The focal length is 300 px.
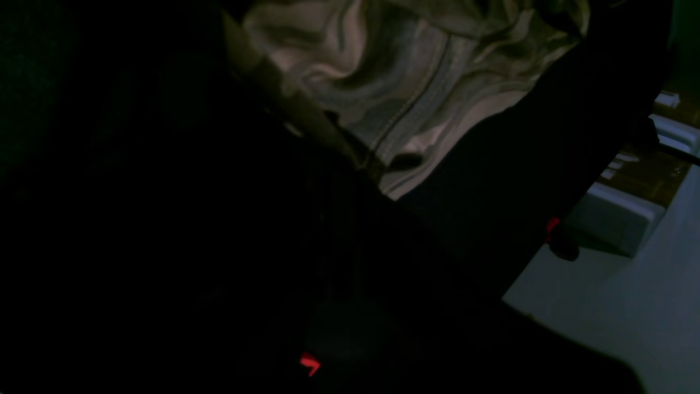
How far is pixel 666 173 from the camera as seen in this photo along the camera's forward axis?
4.435ft

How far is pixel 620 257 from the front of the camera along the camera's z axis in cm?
147.9

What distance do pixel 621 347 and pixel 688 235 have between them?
636 millimetres

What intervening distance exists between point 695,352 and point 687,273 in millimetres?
344

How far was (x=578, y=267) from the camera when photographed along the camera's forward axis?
155.2 cm

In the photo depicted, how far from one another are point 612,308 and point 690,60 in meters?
1.261

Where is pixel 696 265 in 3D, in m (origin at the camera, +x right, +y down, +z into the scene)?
(1.538, 0.300, 1.297)

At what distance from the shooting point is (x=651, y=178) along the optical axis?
1370 millimetres

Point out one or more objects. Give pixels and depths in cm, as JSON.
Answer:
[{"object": "light grey box", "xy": [615, 220], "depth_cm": 144.7}, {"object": "pale floor", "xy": [618, 307], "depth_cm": 135.7}]

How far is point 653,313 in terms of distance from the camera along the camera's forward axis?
4.201ft

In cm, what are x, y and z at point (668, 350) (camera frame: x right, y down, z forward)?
(128.8, 62.0, 118.6)

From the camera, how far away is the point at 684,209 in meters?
1.420

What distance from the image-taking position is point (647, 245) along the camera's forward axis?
1439mm

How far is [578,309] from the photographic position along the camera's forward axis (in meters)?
1.430

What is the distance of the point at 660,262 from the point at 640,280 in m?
0.129

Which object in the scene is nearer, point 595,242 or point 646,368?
point 646,368
